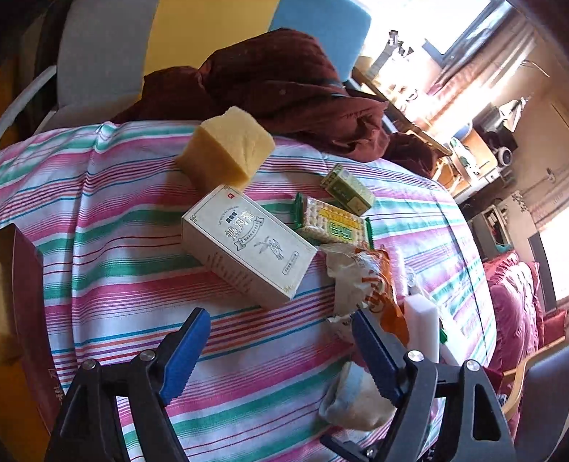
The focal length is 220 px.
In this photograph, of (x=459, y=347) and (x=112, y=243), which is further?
(x=459, y=347)

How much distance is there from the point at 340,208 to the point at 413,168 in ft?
1.183

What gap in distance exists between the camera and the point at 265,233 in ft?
0.544

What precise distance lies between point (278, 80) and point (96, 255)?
0.302 metres

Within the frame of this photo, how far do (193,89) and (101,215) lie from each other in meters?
0.227

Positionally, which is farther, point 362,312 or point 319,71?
point 319,71

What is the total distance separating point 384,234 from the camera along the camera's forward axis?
12.28 inches

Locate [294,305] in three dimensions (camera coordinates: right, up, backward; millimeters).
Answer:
(10, -69, -201)

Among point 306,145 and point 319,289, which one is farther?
point 306,145

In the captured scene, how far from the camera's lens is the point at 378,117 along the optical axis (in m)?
0.302

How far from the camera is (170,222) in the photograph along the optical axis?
0.612 ft

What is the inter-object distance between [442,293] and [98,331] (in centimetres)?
47.4

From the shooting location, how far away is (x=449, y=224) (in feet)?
1.503

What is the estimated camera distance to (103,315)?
0.379ft

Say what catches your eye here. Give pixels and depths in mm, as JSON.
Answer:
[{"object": "white carton", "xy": [249, 246], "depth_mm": 156}, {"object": "striped table", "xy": [104, 278], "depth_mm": 128}, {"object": "orange snack bag", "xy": [372, 282], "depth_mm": 182}, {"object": "yellow sponge", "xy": [227, 148], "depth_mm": 162}, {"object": "cracker pack", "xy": [332, 222], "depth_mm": 249}]

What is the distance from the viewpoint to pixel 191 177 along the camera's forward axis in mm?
207

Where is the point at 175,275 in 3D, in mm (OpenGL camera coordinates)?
(-91, -36, -168)

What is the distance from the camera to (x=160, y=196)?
0.610 feet
